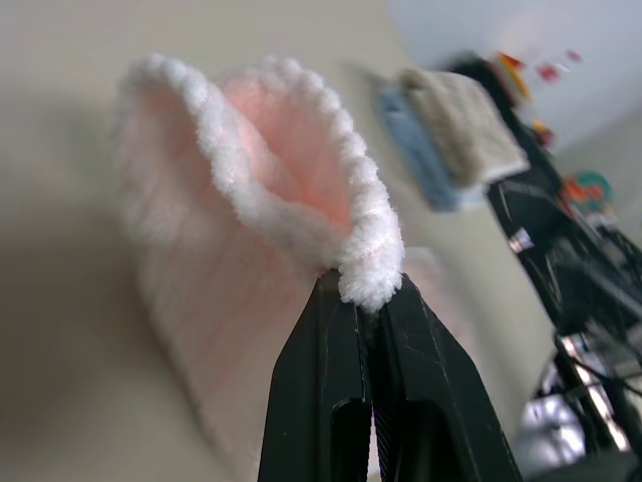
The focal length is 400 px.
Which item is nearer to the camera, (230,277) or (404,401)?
(404,401)

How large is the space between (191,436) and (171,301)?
4.8cm

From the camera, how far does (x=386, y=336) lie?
0.223 feet

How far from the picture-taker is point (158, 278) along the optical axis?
144mm

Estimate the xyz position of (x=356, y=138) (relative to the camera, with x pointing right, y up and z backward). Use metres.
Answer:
(0.009, 0.027, -0.103)

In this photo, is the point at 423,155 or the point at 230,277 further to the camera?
the point at 423,155

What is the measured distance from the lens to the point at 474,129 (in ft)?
1.434

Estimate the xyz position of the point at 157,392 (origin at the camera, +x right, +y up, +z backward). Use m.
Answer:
(-0.057, -0.052, -0.137)

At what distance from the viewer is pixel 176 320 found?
144 mm

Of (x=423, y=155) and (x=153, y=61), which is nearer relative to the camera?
(x=153, y=61)

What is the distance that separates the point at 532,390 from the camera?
0.439 metres

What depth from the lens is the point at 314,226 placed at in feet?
0.291

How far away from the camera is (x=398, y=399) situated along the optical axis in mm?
60

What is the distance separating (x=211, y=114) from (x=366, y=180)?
0.044 m

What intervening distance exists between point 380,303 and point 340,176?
0.117 feet

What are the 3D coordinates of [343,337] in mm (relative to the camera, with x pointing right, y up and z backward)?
(4, -16, -67)

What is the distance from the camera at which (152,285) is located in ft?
0.468

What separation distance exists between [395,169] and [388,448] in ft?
1.282

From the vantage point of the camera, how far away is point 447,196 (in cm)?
44.9

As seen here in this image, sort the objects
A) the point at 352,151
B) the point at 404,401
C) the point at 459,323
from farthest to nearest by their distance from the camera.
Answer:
the point at 459,323
the point at 352,151
the point at 404,401

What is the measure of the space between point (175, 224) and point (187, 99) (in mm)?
48

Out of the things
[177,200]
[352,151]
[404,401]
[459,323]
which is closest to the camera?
[404,401]

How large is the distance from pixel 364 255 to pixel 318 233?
0.015 metres
